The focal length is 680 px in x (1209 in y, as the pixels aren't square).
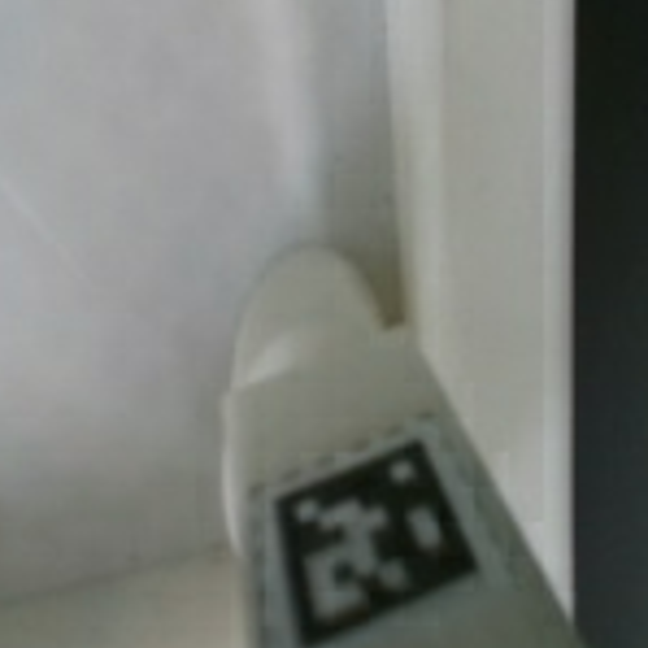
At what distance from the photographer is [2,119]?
0.13 metres

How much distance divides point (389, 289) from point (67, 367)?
66 mm

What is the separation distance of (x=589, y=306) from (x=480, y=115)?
0.05 metres

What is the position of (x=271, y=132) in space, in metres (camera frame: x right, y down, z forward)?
(-0.010, -0.021, 0.137)

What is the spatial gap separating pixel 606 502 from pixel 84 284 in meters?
0.12

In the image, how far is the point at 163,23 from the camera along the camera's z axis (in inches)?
5.21

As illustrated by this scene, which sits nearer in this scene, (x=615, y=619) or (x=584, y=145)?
(x=584, y=145)

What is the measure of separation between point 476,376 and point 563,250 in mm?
19

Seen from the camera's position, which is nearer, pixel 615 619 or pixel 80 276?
pixel 80 276

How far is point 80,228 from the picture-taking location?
13.9cm

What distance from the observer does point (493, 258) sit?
0.12 m

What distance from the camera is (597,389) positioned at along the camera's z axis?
15.3 cm

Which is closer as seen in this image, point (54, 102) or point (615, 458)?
point (54, 102)

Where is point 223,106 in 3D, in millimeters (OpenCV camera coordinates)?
(-19, -24, 136)

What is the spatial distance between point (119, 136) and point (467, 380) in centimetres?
7.1

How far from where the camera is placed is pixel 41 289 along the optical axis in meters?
0.14

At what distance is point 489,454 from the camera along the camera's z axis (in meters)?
0.12

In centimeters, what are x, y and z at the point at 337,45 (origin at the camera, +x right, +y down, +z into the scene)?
(0.3, -3.0, 13.5)

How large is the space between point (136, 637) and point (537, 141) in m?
0.09

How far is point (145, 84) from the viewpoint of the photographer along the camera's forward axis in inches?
5.29

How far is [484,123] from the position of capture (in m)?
0.11
